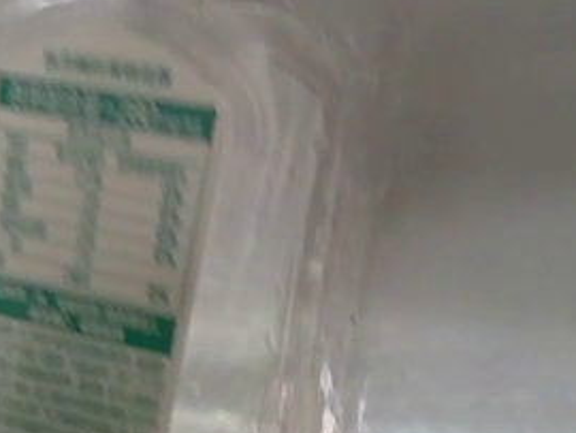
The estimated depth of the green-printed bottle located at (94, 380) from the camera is 103 mm.
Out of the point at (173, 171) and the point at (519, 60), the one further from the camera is the point at (519, 60).
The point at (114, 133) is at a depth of 98 mm.
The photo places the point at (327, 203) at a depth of 152 mm.
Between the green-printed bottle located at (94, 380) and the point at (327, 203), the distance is 62 mm.
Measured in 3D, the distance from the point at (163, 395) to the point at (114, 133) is 32 mm.
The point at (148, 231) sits 99 mm from the camera.
